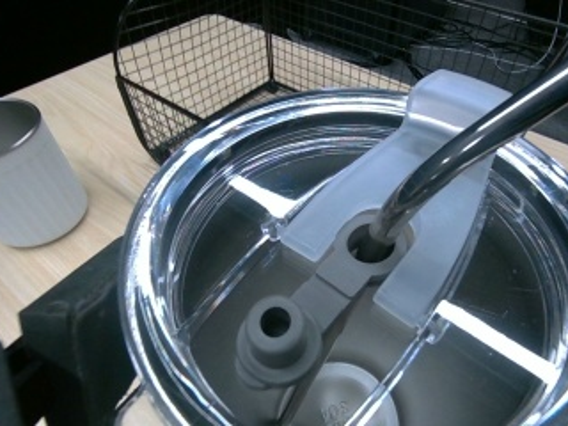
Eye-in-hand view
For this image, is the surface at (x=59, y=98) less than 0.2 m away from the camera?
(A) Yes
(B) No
B
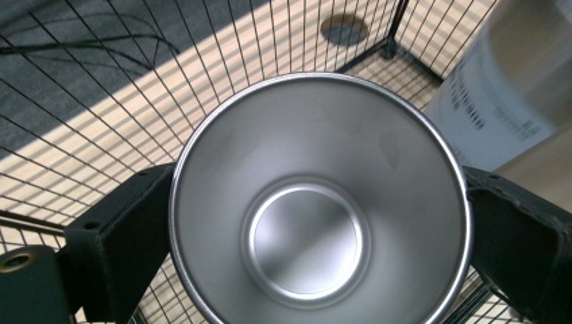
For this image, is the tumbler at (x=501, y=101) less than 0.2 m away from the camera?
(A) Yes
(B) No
A
